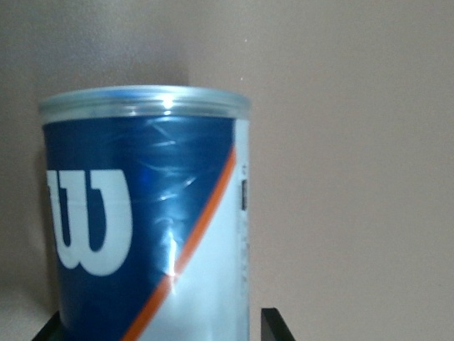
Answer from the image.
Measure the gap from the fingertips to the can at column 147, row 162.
Approx. 0.096 m.
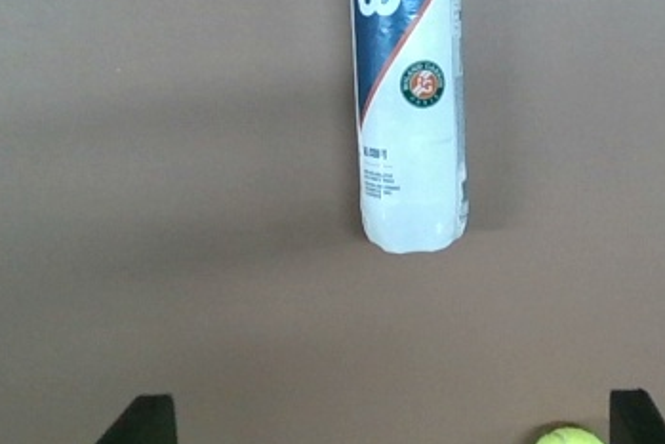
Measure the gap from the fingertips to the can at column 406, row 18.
Approx. 0.319 m.
